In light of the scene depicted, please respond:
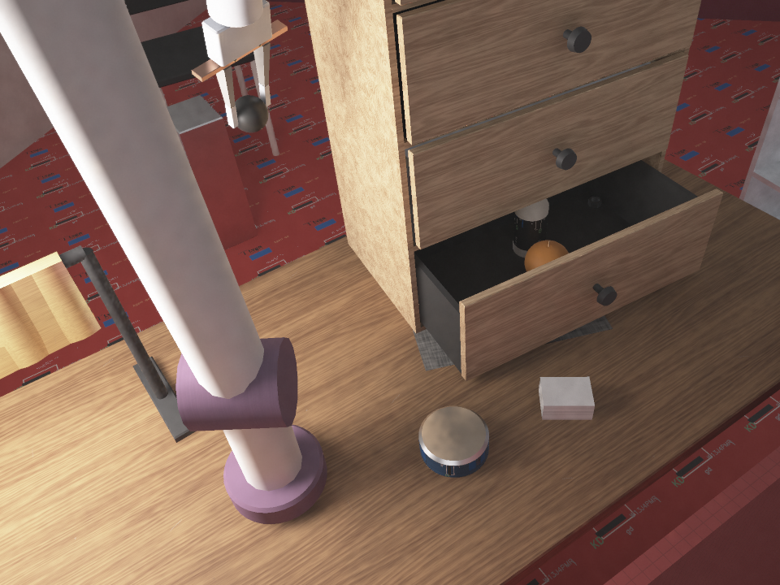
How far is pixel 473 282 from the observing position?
3.317ft

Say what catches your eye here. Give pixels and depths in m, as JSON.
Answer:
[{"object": "can", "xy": [454, 441], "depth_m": 0.784}]

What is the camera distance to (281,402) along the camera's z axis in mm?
643

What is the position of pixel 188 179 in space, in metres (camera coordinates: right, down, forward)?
(-0.145, -0.081, 0.471)

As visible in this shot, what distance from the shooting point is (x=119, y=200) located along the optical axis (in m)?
0.446

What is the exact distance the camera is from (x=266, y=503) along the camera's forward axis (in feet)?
2.458

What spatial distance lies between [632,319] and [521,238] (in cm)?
20.4

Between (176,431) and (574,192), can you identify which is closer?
(176,431)

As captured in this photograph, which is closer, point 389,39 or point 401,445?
point 389,39

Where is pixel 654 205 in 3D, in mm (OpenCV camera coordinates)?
(404, -133, 1006)

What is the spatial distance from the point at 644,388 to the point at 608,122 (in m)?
0.350

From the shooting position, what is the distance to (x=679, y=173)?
117.9cm

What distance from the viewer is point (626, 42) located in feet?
2.597

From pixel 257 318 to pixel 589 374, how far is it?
49.6 centimetres

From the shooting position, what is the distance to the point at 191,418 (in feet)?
2.118

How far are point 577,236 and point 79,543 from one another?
0.824 meters

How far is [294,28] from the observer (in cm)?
386.1

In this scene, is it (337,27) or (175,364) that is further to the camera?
(175,364)
